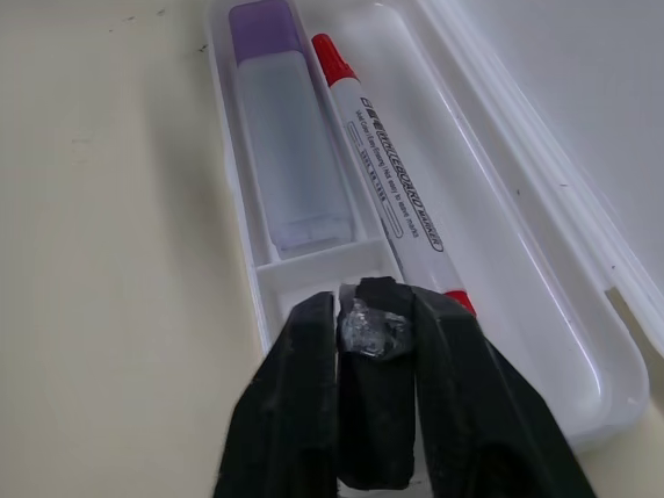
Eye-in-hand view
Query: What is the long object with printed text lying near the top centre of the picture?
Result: A whiteboard marker.
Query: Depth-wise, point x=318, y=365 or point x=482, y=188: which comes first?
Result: Point x=318, y=365.
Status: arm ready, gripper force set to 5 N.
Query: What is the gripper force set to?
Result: The gripper force is set to 5 N.
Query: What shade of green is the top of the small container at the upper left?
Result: It's purple, not green.
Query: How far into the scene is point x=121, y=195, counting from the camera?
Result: Around 17.0cm.
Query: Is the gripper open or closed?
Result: The gripper looks closed or nearly closed.
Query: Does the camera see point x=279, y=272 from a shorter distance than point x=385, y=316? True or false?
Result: False.
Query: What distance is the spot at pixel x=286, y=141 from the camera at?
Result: Around 15.3cm.
